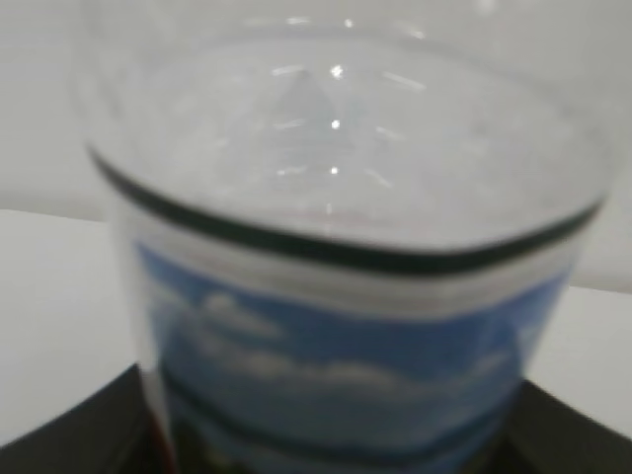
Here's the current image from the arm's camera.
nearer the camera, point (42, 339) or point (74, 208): point (42, 339)
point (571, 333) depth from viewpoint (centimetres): 25
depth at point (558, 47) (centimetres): 23
